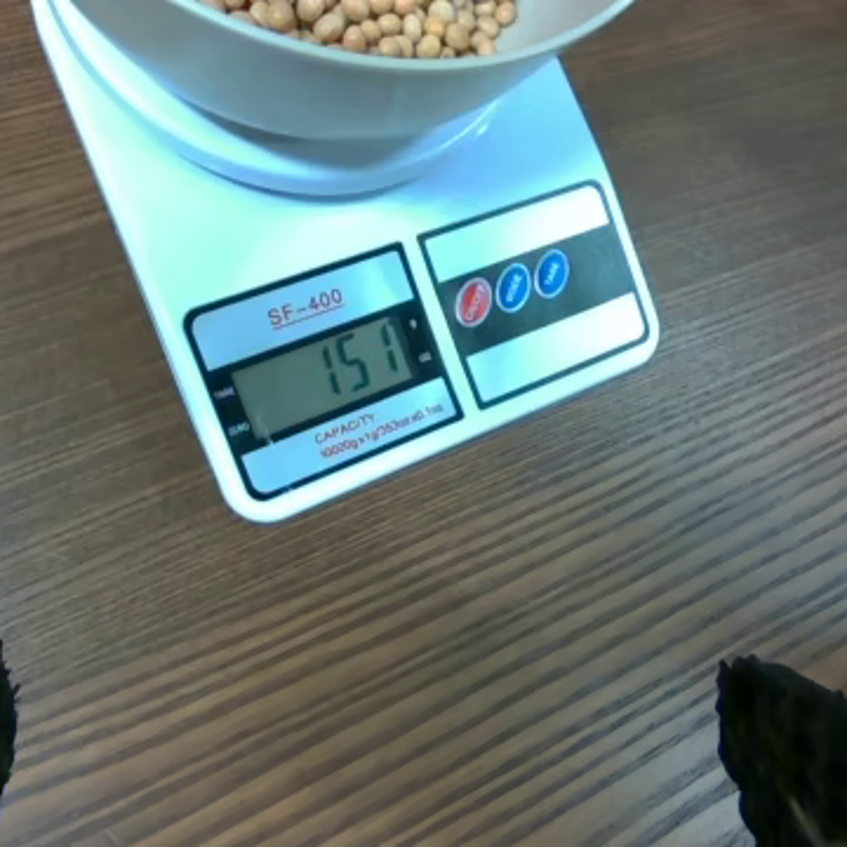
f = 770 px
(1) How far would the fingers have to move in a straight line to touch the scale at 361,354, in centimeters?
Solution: I estimate 13.6 cm.
